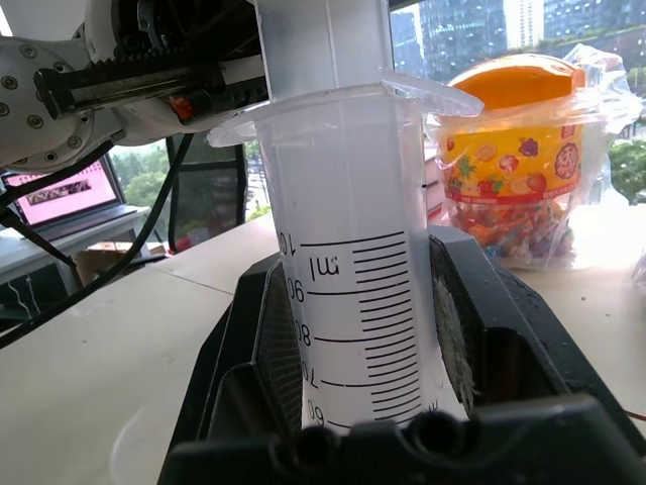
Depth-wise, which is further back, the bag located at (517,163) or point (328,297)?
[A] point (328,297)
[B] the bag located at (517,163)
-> [B] the bag located at (517,163)
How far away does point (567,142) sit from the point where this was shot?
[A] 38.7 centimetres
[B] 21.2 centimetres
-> [A] 38.7 centimetres
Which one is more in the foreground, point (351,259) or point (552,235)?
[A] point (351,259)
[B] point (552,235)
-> [A] point (351,259)
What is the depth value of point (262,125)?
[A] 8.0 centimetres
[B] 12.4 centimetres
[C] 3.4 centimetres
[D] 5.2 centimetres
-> [A] 8.0 centimetres
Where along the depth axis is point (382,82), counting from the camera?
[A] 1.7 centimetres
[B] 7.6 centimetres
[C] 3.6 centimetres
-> [B] 7.6 centimetres
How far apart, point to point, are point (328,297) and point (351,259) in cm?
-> 1.0 centimetres
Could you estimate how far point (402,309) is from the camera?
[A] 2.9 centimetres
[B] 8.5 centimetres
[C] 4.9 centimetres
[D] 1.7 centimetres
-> [B] 8.5 centimetres
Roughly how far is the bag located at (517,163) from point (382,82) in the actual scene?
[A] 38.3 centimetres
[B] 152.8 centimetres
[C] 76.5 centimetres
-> [A] 38.3 centimetres
